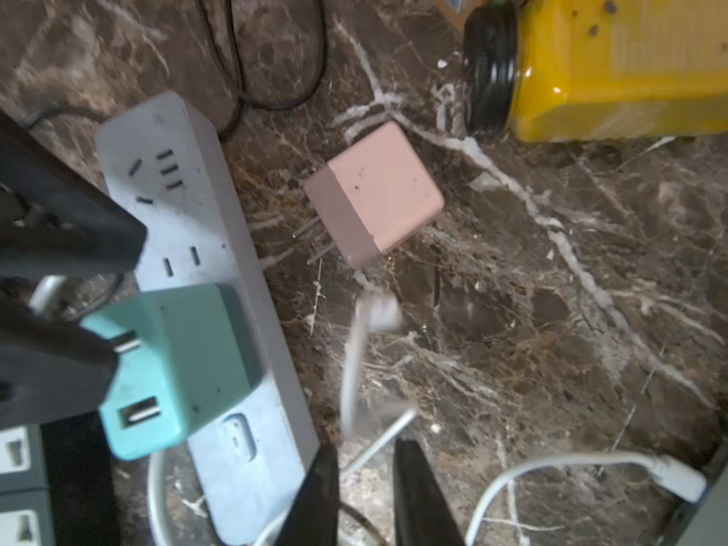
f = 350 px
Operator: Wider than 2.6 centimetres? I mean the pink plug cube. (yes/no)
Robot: yes
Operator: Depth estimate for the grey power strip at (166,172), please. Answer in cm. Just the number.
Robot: 14.6
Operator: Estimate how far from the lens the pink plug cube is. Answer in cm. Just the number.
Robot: 13.9
